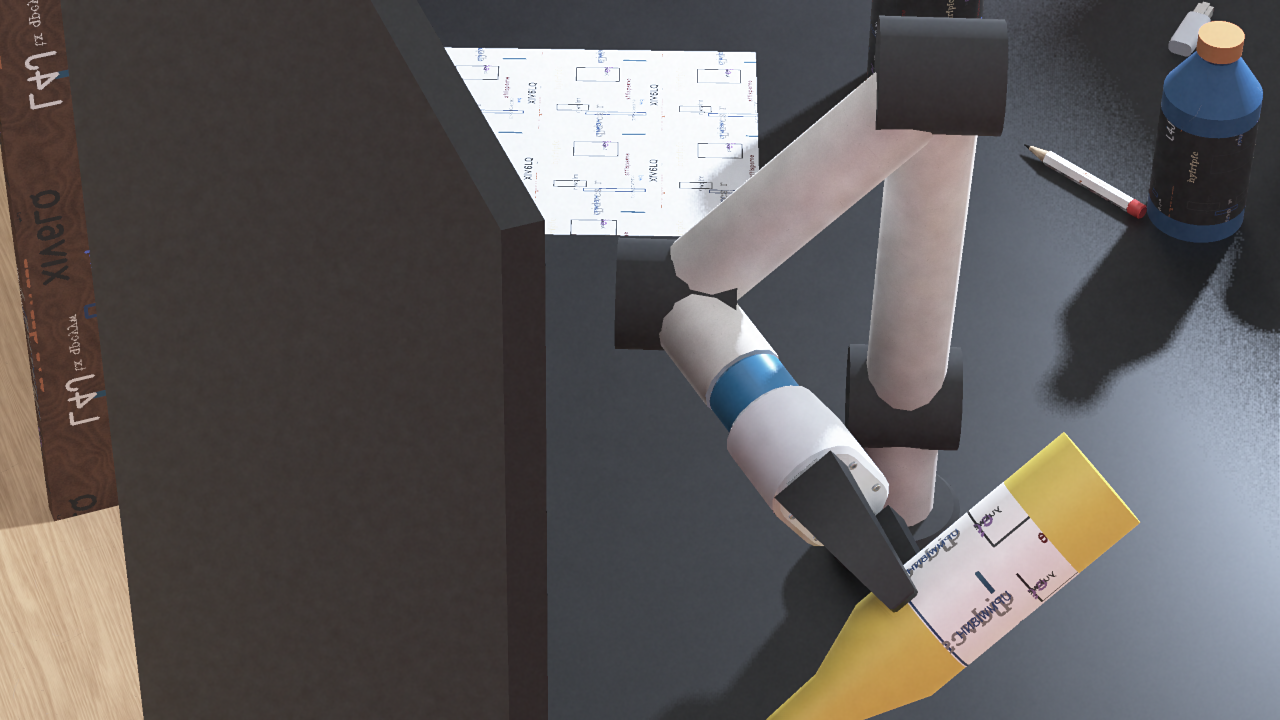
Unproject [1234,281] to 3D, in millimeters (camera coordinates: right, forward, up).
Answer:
(397, 2370, 52)

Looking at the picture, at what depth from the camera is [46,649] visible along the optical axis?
316.1cm

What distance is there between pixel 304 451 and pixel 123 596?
3.947 ft

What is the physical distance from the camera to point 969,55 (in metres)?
1.83

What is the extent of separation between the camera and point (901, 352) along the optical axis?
202.4cm

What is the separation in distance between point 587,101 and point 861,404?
51.4cm

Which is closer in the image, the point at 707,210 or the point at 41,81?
the point at 707,210

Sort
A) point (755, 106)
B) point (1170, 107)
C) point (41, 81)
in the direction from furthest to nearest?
point (41, 81)
point (755, 106)
point (1170, 107)

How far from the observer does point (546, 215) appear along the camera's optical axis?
2.41 metres

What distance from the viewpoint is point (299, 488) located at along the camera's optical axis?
82.42 inches

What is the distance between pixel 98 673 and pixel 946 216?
1422mm

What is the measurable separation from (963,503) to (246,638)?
1.697 ft

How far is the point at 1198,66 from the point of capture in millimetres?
2334

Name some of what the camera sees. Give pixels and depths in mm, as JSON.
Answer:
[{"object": "bottle", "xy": [1205, 140], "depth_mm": 2344}]

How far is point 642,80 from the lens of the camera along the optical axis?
8.297 feet

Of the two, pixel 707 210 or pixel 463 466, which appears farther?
pixel 707 210

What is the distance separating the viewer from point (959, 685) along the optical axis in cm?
208.9

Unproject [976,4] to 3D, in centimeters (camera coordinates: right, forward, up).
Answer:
(23.2, 245.2, 24.5)
